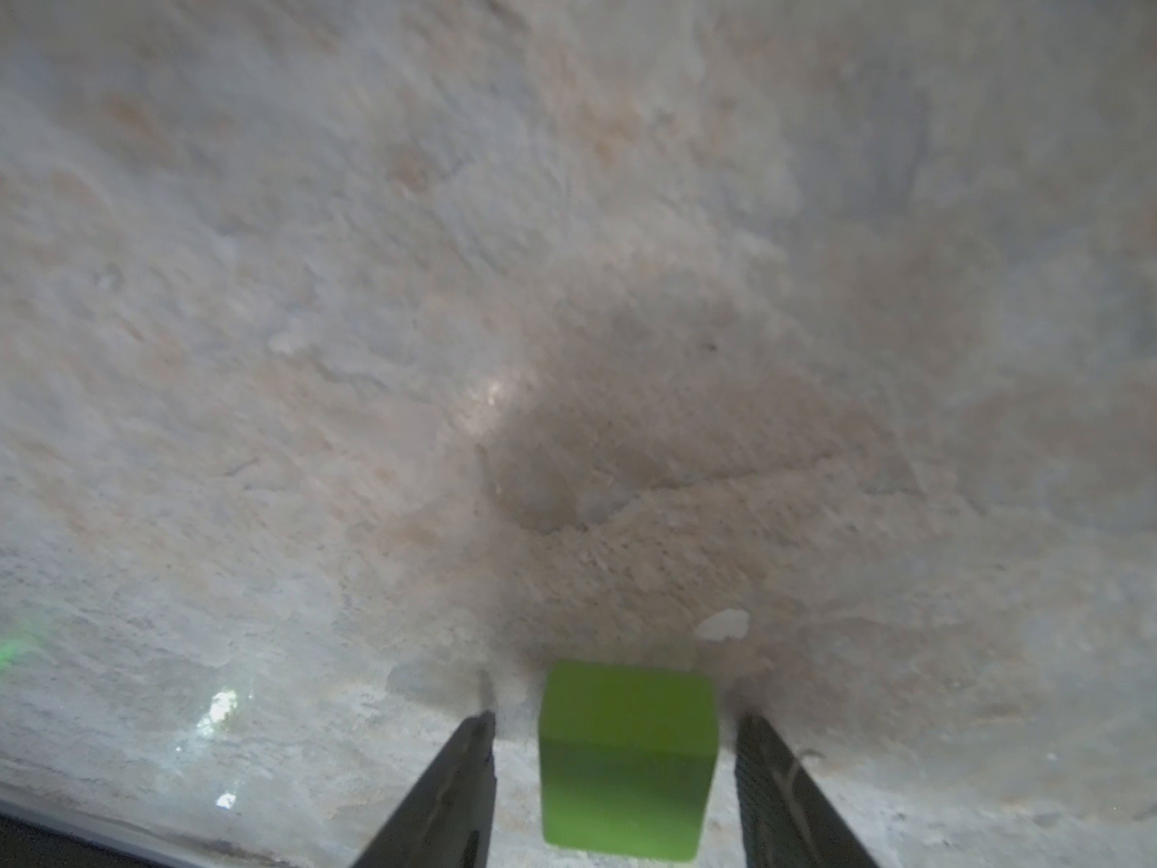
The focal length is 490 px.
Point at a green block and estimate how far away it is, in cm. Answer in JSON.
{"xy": [630, 730], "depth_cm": 7.9}
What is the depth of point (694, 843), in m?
0.09
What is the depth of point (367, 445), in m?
0.08
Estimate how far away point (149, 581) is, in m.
0.09
